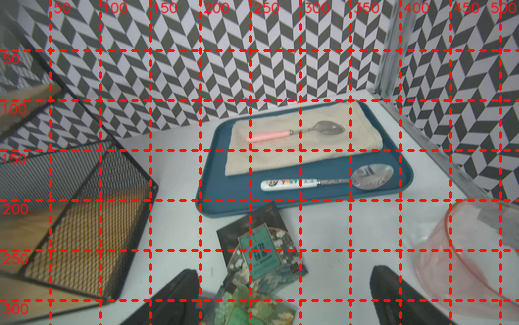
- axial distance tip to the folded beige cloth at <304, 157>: 22.0 cm
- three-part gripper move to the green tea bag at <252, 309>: Left by 2.0 cm, down by 10.4 cm, forward by 3.7 cm
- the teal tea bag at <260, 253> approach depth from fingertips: 8.6 cm
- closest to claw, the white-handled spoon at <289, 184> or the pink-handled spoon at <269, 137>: The white-handled spoon
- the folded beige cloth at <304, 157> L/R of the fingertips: Right
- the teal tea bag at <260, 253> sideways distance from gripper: Left by 1.3 cm
